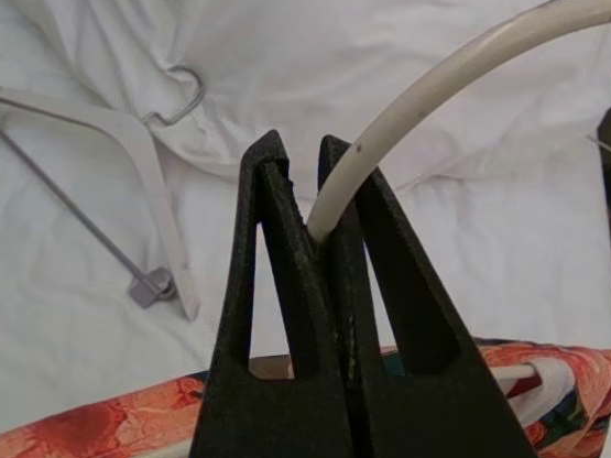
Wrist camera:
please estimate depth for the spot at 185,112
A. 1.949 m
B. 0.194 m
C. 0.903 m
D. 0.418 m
C
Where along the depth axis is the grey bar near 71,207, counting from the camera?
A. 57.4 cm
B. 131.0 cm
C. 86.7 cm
C
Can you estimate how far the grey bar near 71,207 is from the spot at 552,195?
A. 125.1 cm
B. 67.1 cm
B
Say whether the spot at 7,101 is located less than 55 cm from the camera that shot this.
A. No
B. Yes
A
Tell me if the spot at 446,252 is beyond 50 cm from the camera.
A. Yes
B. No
A
